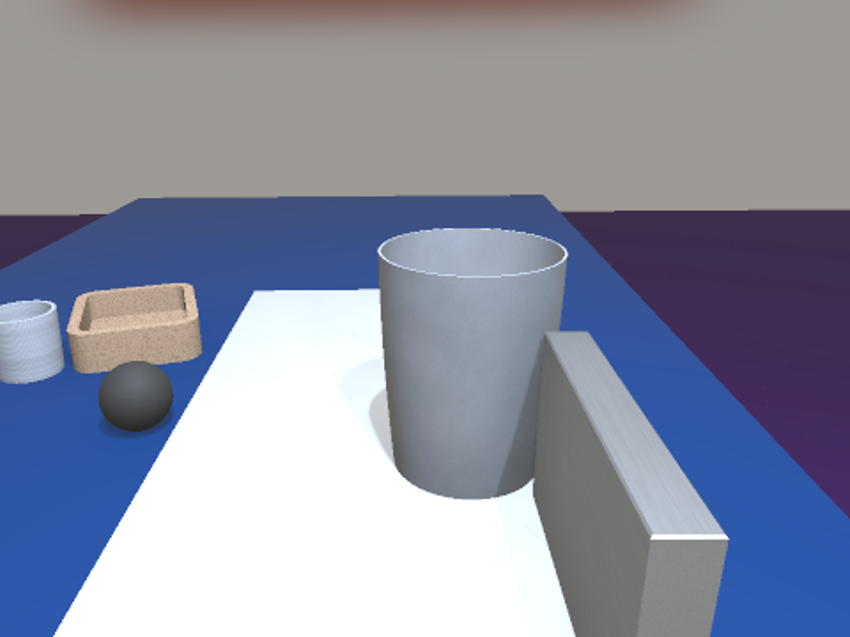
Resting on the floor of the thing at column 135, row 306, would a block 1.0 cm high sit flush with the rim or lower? Yes
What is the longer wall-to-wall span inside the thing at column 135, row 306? 8.9 cm
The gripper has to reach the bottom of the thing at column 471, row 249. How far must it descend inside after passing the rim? 11.5 cm
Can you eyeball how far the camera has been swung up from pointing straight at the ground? 69 degrees
